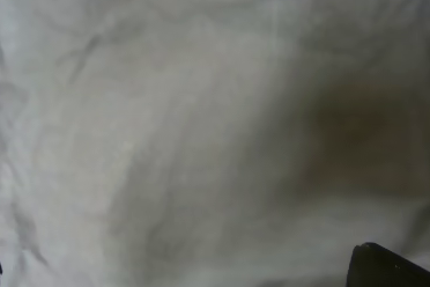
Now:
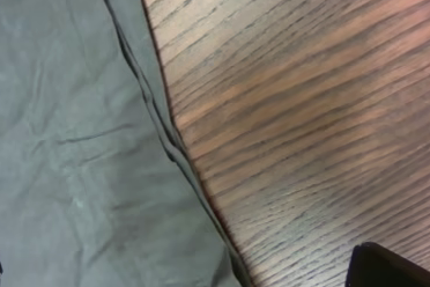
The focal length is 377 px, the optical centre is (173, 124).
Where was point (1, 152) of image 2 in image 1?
[219, 150]
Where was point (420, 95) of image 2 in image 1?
out of view
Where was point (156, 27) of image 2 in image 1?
out of view
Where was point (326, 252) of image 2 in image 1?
out of view
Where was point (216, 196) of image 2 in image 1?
out of view
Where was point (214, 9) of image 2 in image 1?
out of view
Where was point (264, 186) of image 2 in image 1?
out of view
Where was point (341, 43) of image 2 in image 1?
out of view
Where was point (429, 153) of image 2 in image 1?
out of view
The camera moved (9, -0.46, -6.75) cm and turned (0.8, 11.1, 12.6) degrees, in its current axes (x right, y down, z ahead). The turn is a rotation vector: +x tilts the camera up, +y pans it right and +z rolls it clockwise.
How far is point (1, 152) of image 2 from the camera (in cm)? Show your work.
Same point in image 1: (219, 150)
Lens distortion: small
Corrected for the turn = (219, 150) rotated by (-0.8, -11.1, -12.6) degrees = (151, 152)
Shift in x = 151 - 1 = 150 px
Pixels from centre = 151 - 173 = -22 px
Depth = (focal length × move right - pixels from centre × move ahead) / shift = (377 × 9 - (-22) × (-6.75)) / 150 = (3393 - 148.5) / 150 = 3244.5 / 150 = 21.6 cm
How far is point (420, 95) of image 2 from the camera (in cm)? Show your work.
Same point in image 1: out of view, so can't triangulate
Estimated depth ≈ 16.9 cm
